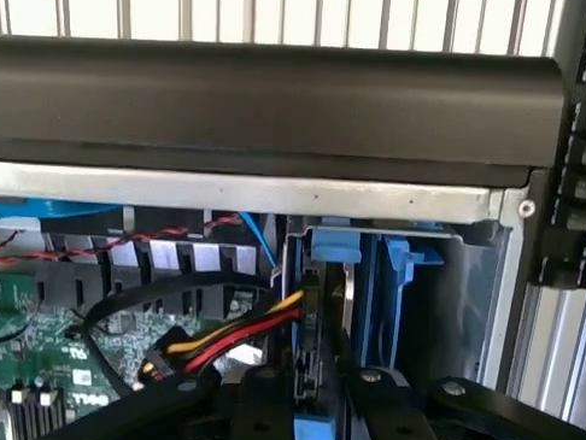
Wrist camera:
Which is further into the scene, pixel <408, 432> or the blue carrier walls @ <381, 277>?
The blue carrier walls @ <381, 277>, it's more distant.
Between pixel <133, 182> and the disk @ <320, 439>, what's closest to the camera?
Pixel <133, 182> is nearer.
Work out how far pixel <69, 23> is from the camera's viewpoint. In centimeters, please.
About 29.4 cm from the camera.
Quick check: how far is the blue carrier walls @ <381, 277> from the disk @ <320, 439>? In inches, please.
About 2.8 in.
